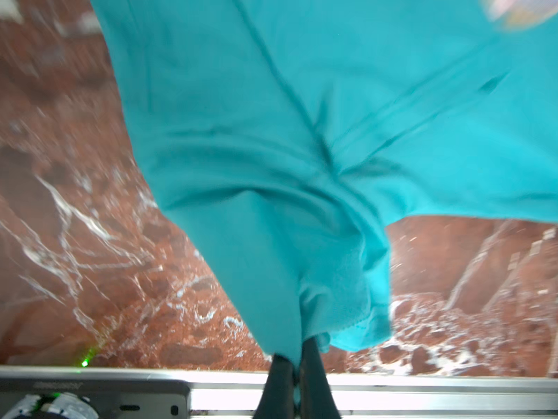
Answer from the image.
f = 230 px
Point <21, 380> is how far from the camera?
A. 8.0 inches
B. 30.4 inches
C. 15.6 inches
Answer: A. 8.0 inches
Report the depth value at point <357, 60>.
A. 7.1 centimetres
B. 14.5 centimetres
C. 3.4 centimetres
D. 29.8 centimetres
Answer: B. 14.5 centimetres
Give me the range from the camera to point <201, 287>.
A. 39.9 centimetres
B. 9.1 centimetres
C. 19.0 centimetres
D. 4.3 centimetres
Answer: C. 19.0 centimetres
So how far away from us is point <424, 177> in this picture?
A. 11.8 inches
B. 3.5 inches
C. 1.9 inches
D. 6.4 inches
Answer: D. 6.4 inches
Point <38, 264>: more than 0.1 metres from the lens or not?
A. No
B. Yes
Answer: B. Yes
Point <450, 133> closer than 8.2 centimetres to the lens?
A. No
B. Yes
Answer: A. No
